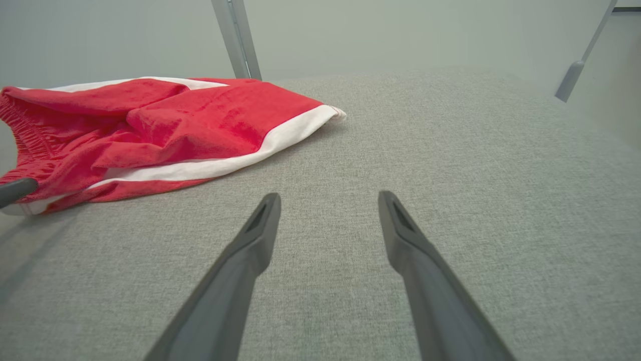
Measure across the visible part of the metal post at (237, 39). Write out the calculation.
Real size ≈ 7.4 cm
Edge pixels: (224, 42), (251, 36)
Size in the image = √((251 - 224)² + (42 - 36)²) = 28 px
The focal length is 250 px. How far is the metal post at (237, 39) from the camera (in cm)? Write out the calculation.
Depth = focal length × real size / size in the image = 250 × 7.4 / 28 = 66.1 cm
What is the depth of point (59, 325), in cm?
14.3
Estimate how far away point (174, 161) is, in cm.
21.3
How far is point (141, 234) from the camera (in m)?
0.181
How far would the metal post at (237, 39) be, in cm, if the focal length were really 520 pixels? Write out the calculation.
Depth = focal length × real size / size in the image = 520 × 7.4 / 28 = 137.4 cm
